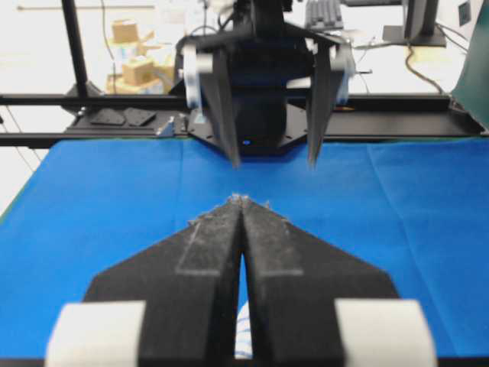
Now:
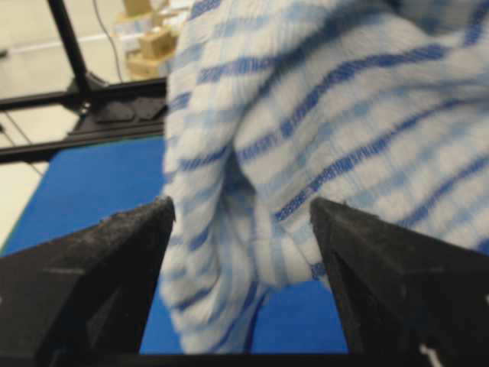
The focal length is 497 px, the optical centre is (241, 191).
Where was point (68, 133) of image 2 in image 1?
[67, 127]
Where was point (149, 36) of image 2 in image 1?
[132, 63]
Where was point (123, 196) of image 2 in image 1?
[112, 180]
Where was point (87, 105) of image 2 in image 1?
[83, 108]
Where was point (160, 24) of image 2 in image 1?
[144, 54]
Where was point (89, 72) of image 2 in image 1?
[89, 81]
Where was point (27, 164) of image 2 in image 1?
[29, 148]
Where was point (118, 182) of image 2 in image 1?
[108, 169]
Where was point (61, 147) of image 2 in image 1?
[61, 138]
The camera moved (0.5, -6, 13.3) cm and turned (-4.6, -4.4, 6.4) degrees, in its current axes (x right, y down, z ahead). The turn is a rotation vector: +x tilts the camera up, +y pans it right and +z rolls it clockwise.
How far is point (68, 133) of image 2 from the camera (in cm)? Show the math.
In image 1: (67, 127)
Lens distortion: small
Without the rotation = (67, 127) rotated by (4.6, 4.4, -6.4) degrees = (99, 106)
Parallax in x = 99 - 68 = 31 px
Pixels from centre = 99 - 241 = -142 px
Depth = (focal length · move right - pixels from centre · move ahead) / parallax = (497 · 0.5 - (-142) · 13.3) / 31 = (248.5 - (-1888.6)) / 31 = 2137.1 / 31 = 68.9 cm
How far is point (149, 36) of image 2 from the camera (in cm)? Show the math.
In image 1: (132, 63)
Lens distortion: small
Without the rotation = (132, 63) rotated by (4.6, 4.4, -6.4) degrees = (153, 33)
Parallax in x = 153 - 149 = 4 px, too small to triangulate
Depth ≈ 262.7 cm
